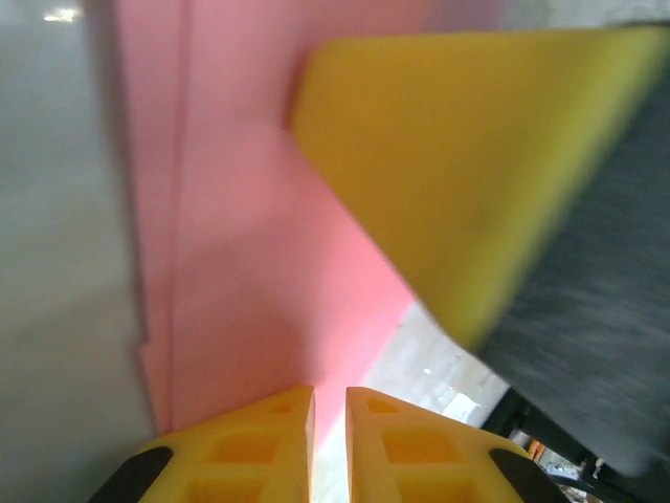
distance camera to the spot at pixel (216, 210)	0.060 m
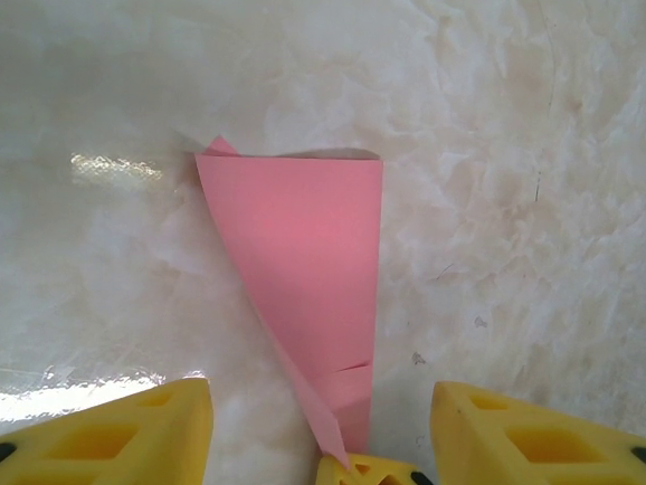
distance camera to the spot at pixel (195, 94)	0.147 m
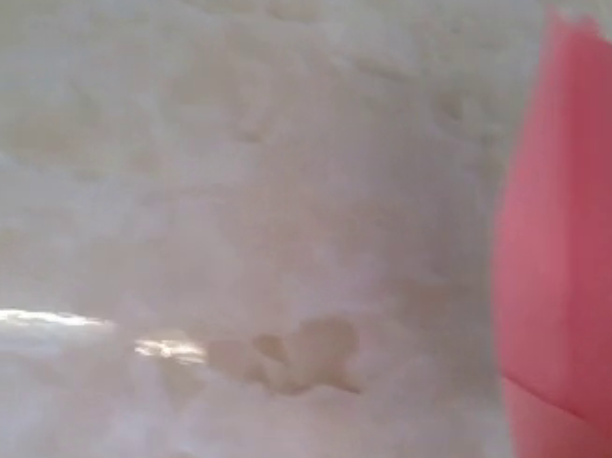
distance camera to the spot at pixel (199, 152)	0.235 m
